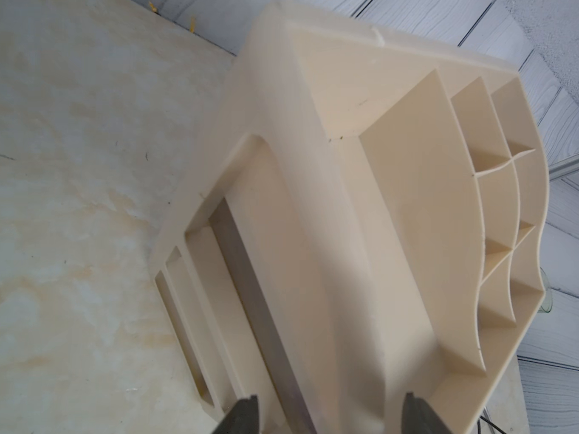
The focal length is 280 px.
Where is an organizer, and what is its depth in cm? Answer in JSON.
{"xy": [345, 260], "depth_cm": 7.5}
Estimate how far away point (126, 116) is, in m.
0.31
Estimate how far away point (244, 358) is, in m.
0.16
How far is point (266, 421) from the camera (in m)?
0.16
